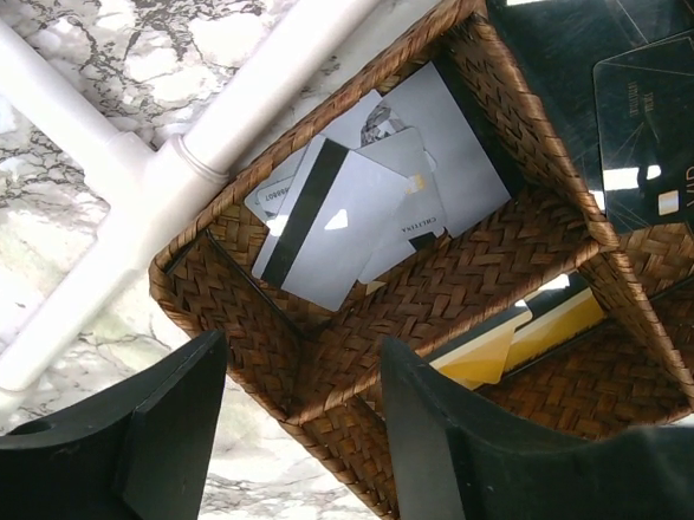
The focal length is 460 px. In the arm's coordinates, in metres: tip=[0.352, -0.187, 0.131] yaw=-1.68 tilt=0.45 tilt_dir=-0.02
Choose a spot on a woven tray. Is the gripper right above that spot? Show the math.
Woven tray: pixel (304, 359)
Spot straight below the gripper: (316, 239)
Gap right in the image ≈ -0.006 m
Gap up in the image ≈ -0.061 m
Image right, in the arm's axes = (cos(yaw), sin(yaw)) = (cos(-1.68), sin(-1.68)) = (-0.109, -0.994)
Image up, in the arm's axes = (-sin(yaw), cos(yaw)) = (0.994, -0.109)
Move = gap right × image right + gap up × image up = -0.006 × (-0.109, -0.994) + (-0.061) × (0.994, -0.109) = (-0.060, 0.013) m
New position = tip + move = (0.352, -0.187) + (-0.060, 0.013) = (0.292, -0.174) m
Length of the move = √((-0.060)² + 0.013²) = 0.061 m
Lined up (within 0.02 m)? 0.061 ≥ 0.02, so no
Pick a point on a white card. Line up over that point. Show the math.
White card: pixel (343, 195)
Spot straight below the gripper: (316, 239)
Gap right in the image ≈ 0.013 m
Gap up in the image ≈ 0.025 m
Image right, in the arm's axes = (cos(yaw), sin(yaw)) = (cos(-1.68), sin(-1.68)) = (-0.109, -0.994)
Image up, in the arm's axes = (-sin(yaw), cos(yaw)) = (0.994, -0.109)
Move = gap right × image right + gap up × image up = 0.013 × (-0.109, -0.994) + 0.025 × (0.994, -0.109) = (0.023, -0.016) m
New position = tip + move = (0.352, -0.187) + (0.023, -0.016) = (0.375, -0.203) m
Length of the move = √(0.023² + (-0.016)²) = 0.028 m
Lined up to begin with (within 0.02 m)? 0.028 ≥ 0.02, so no
